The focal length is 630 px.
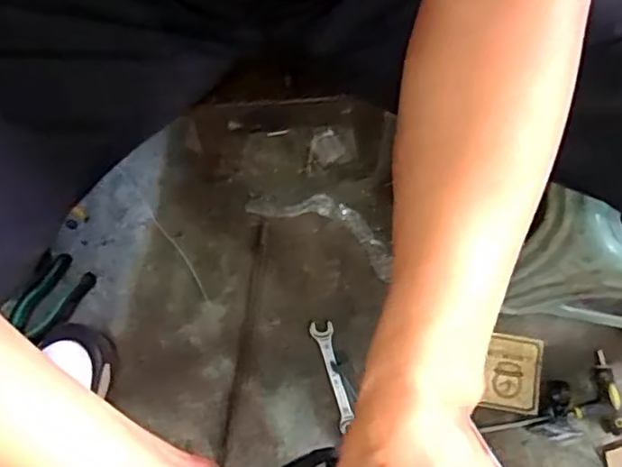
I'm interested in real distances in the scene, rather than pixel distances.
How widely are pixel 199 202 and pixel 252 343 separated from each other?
0.198 m

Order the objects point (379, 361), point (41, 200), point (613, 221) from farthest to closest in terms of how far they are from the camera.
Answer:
point (613, 221)
point (41, 200)
point (379, 361)

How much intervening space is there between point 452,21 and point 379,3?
0.172 meters

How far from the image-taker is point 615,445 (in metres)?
0.773

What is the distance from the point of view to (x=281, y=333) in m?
0.805

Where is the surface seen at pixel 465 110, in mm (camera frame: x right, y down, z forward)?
(77, -61, 313)

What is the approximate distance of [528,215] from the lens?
1.057 feet

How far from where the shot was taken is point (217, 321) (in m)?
0.813

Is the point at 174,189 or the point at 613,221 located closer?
the point at 613,221

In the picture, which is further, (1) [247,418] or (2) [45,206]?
(1) [247,418]

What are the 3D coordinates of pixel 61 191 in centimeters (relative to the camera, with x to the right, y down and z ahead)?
(-16.8, -2.8, 42.5)

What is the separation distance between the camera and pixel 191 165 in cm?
83.3

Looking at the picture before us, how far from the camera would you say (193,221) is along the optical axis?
2.719ft

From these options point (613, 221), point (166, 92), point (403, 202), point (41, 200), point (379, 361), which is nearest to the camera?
point (379, 361)

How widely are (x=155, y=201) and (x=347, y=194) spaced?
254 mm

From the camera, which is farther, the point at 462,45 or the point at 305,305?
the point at 305,305

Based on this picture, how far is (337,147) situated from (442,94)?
1.702 ft

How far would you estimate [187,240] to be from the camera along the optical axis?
2.709 ft

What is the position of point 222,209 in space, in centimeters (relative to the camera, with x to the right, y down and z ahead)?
(-11.7, -3.1, 83.0)

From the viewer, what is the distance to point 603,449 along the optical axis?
78.0 cm

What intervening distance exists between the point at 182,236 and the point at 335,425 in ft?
1.017

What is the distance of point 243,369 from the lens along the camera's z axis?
80.5 cm

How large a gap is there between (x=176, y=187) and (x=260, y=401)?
0.297 meters
